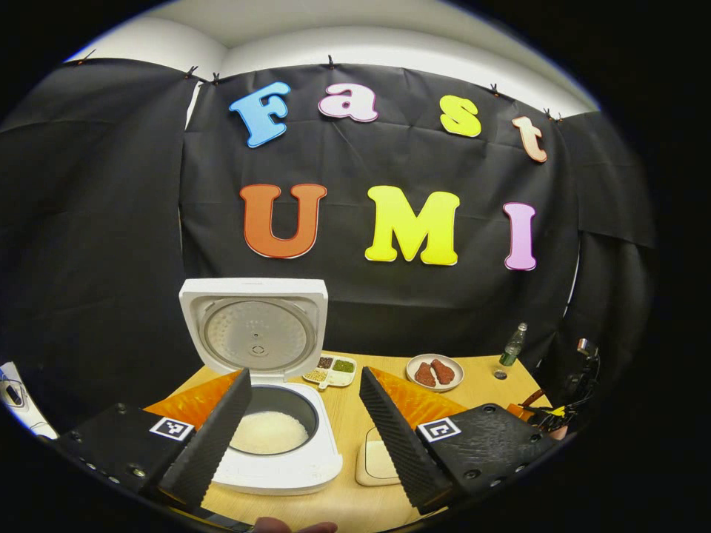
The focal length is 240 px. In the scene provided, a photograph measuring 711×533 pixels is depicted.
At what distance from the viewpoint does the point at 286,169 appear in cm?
76.9

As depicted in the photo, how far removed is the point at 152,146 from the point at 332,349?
3.777ft

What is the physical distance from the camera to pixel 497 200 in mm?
761

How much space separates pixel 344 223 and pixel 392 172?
0.908ft

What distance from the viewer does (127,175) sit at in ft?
1.47

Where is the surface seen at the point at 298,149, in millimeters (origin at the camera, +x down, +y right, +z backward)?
(-494, -190, -753)

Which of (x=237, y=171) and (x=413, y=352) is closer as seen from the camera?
(x=237, y=171)

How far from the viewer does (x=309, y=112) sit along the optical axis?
0.72 meters

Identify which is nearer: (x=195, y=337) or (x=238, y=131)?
(x=195, y=337)

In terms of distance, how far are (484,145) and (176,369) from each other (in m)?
1.64

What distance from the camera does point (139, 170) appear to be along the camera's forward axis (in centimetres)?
48.9

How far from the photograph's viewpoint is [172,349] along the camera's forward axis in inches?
26.88

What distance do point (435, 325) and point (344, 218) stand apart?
57.5 centimetres

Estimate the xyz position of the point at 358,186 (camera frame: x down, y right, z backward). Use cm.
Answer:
(-32.1, 2.0, -79.3)

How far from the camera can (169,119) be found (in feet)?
1.75

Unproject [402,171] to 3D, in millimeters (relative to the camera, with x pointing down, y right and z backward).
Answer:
(-385, 181, -780)

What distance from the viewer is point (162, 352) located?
2.077 feet

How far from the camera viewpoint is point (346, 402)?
20.36 inches

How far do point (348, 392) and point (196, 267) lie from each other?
0.79 m

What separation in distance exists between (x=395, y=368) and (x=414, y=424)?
684 millimetres
